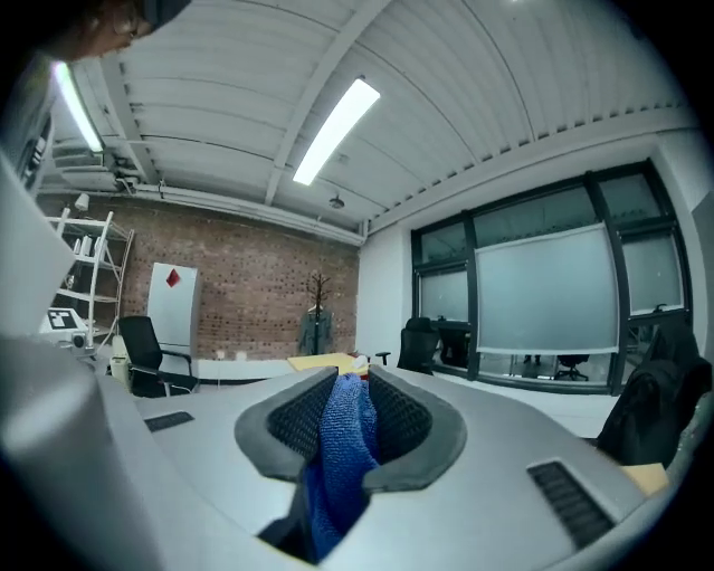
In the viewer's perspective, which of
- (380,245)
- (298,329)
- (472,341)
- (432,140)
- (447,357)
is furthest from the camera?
(380,245)

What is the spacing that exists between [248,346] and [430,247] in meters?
3.327

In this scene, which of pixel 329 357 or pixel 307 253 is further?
pixel 307 253

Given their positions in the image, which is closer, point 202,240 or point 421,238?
point 202,240

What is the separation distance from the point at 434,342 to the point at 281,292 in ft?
7.670

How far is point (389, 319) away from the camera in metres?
2.695

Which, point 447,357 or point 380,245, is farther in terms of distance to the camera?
point 380,245

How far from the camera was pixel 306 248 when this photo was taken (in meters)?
2.921

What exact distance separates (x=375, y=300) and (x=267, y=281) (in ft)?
6.107

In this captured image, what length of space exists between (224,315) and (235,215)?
1585mm

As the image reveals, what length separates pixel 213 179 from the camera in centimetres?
177.1

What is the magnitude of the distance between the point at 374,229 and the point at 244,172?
2.356 meters

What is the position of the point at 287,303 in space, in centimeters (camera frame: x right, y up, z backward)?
(-113.8, -29.6, -264.7)

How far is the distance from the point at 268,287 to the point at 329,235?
1402 millimetres

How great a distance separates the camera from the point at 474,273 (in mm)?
1944

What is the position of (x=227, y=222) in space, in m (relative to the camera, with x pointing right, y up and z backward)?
(-2.023, 0.981, -2.155)

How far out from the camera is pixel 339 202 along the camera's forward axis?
201.1 cm

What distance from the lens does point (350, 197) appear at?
250.5cm

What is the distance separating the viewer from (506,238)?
1.733 m

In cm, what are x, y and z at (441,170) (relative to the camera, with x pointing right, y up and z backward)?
(109.8, 147.3, -179.6)

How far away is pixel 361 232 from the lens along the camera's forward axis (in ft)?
10.631

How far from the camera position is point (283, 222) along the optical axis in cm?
252.1

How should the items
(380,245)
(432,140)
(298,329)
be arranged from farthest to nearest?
1. (380,245)
2. (298,329)
3. (432,140)
